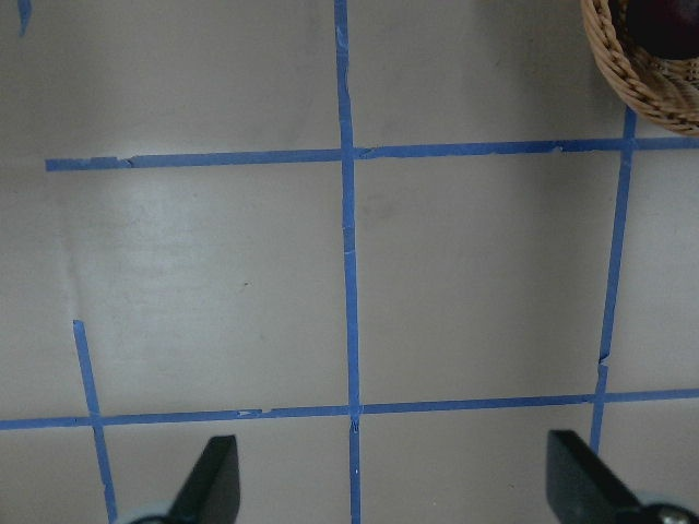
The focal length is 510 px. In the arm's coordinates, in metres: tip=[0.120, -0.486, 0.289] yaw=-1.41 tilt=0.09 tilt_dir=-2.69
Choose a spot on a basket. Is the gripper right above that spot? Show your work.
Basket: pixel (659, 87)
Spot straight below the gripper: (357, 264)
Gap right in the picture ≈ 0.227 m
Gap up in the picture ≈ 0.138 m
Picture right, in the arm's axes = (cos(yaw), sin(yaw)) = (cos(-1.41), sin(-1.41)) = (0.160, -0.987)
Picture up, in the arm's axes = (-sin(yaw), cos(yaw)) = (0.987, 0.160)
Move = gap right × picture right + gap up × picture up = 0.227 × (0.160, -0.987) + 0.138 × (0.987, 0.160) = (0.173, -0.202) m
Target = tip + move = (0.120, -0.486) + (0.173, -0.202) = (0.293, -0.688) m
Length of the move = √(0.173² + (-0.202)²) = 0.266 m
Lined up (within 0.02 m)? 0.266 ≥ 0.02, so no
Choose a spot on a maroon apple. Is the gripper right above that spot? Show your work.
Maroon apple: pixel (663, 26)
Spot straight below the gripper: (357, 264)
Gap right in the picture ≈ 0.208 m
Gap up in the picture ≈ 0.174 m
Picture right, in the arm's axes = (cos(yaw), sin(yaw)) = (cos(-1.41), sin(-1.41)) = (0.160, -0.987)
Picture up, in the arm's axes = (-sin(yaw), cos(yaw)) = (0.987, 0.160)
Move = gap right × picture right + gap up × picture up = 0.208 × (0.160, -0.987) + 0.174 × (0.987, 0.160) = (0.205, -0.177) m
Target = tip + move = (0.120, -0.486) + (0.205, -0.177) = (0.325, -0.663) m
Length of the move = √(0.205² + (-0.177)²) = 0.271 m
Lined up (within 0.02 m)? 0.271 ≥ 0.02, so no
